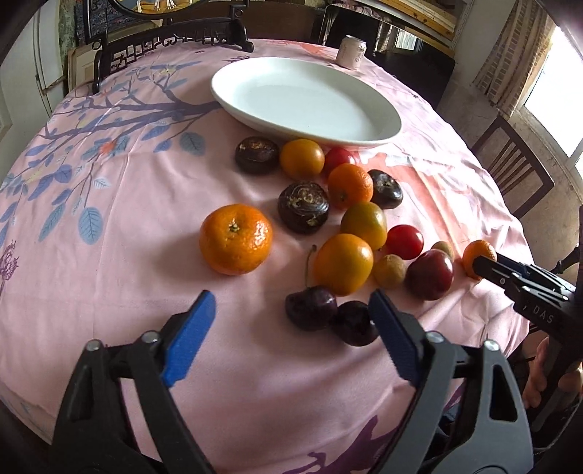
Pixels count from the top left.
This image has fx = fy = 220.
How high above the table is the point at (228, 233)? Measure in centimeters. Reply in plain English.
Its height is 2.9 cm.

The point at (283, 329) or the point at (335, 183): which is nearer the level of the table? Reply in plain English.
It's the point at (283, 329).

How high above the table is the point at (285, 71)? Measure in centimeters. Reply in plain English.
Its height is 2.3 cm.

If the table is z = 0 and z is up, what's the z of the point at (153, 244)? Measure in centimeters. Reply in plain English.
It's 0.0 cm up.

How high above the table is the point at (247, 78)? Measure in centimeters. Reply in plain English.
It's 2.0 cm up.

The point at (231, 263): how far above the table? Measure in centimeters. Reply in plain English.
Its height is 2.1 cm.

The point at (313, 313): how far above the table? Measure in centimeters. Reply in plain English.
Its height is 1.8 cm.

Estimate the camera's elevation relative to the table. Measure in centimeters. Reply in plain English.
It's 13.6 cm up.

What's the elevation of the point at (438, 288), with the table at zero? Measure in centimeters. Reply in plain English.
Its height is 2.2 cm.

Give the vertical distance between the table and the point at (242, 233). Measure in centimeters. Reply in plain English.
Its height is 2.9 cm.

